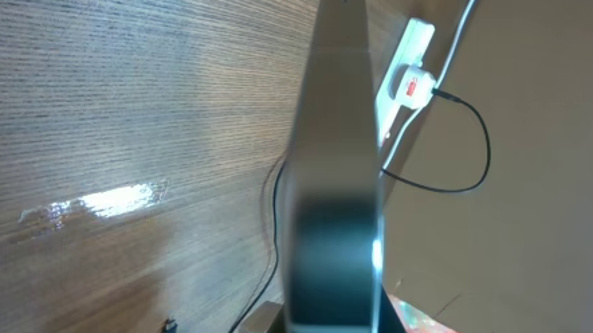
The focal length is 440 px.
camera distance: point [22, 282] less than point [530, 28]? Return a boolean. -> True
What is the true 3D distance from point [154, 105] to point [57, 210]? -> 6.9 centimetres.
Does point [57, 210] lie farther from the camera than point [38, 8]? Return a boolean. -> True
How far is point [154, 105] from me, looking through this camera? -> 24.0 centimetres.
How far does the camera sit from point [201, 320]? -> 43.1 centimetres.
